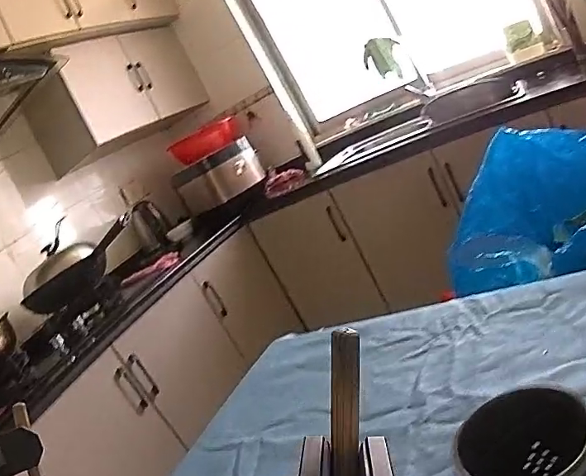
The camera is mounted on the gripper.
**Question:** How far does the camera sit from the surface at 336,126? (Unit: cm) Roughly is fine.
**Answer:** Looks like 226 cm.

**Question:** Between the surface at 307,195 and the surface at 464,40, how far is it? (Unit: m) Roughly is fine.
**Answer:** It's about 0.93 m.

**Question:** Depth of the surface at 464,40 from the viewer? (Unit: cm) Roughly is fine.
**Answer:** I'd say 187 cm.

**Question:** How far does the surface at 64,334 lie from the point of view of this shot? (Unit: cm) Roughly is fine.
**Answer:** I'd say 132 cm.

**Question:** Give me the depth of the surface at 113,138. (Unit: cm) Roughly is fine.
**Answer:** Maybe 178 cm.

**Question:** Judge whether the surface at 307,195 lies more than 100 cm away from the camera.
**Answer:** Yes

